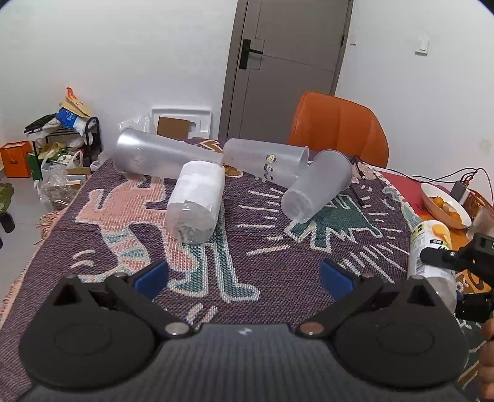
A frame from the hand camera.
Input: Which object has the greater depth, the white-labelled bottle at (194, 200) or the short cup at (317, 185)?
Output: the short cup
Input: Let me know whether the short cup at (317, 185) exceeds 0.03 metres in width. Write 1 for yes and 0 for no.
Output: 1
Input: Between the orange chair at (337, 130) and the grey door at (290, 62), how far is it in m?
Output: 0.942 metres
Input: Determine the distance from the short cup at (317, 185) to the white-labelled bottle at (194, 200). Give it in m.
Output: 0.189 metres
